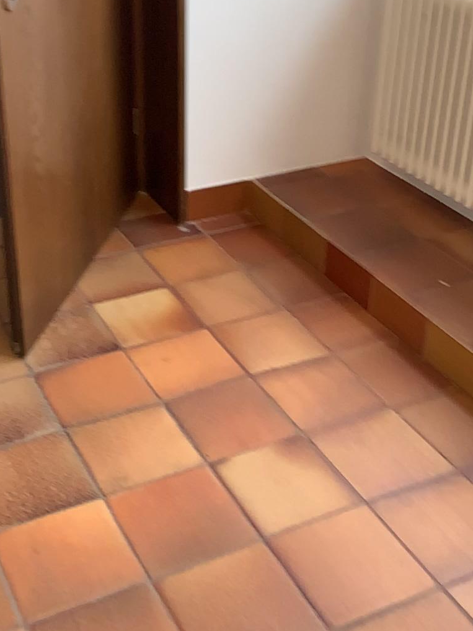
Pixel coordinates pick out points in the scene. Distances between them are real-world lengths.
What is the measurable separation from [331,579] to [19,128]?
1241mm

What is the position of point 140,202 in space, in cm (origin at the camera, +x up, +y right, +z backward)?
(38, -32, -328)

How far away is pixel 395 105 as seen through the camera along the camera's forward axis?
3106 millimetres

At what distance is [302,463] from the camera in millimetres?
2264

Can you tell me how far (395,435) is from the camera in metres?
2.36

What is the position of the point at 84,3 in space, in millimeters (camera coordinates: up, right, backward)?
(875, -425, -2706)

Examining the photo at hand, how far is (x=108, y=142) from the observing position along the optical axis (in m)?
3.06

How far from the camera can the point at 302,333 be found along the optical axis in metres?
2.73

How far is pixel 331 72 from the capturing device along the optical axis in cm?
326

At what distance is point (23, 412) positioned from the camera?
2.37 m

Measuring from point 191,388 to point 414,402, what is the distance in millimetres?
551

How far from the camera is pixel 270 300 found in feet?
9.41

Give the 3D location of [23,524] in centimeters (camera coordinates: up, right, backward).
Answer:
(-43, -44, -205)

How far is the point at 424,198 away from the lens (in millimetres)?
3135
